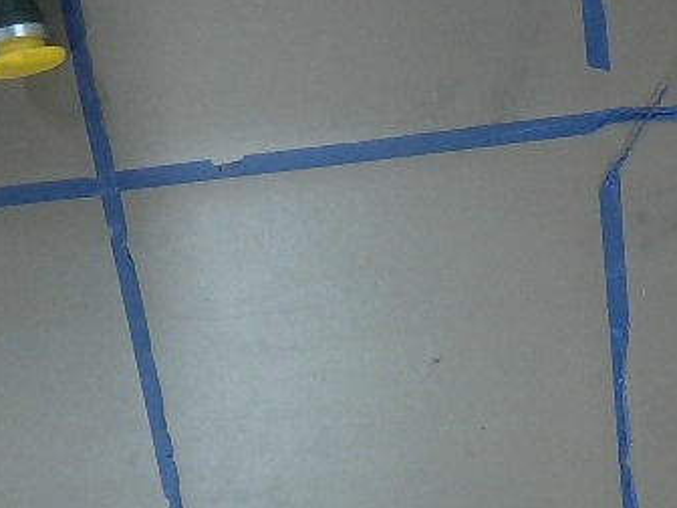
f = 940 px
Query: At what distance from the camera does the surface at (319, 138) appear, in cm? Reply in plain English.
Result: The surface at (319, 138) sits 45.4 centimeters from the camera.
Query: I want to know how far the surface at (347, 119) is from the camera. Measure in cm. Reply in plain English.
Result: The surface at (347, 119) is at a depth of 45.0 centimeters.
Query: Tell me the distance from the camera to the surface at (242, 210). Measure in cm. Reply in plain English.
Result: The z-distance from the camera to the surface at (242, 210) is 46.9 centimeters.
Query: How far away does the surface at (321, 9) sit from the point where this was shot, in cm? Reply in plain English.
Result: Relative to the camera, the surface at (321, 9) sits at a depth of 44.2 centimeters.
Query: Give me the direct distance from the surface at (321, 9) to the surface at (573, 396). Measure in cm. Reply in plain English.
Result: From the surface at (321, 9) to the surface at (573, 396) it is 22.2 centimeters.
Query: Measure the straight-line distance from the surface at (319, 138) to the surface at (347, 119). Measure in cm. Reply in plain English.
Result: In the real scene, the surface at (319, 138) and the surface at (347, 119) are separated by 1.6 centimeters, point to point.
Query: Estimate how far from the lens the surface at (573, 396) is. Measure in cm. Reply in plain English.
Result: The range from the camera to the surface at (573, 396) is 45.5 centimeters.
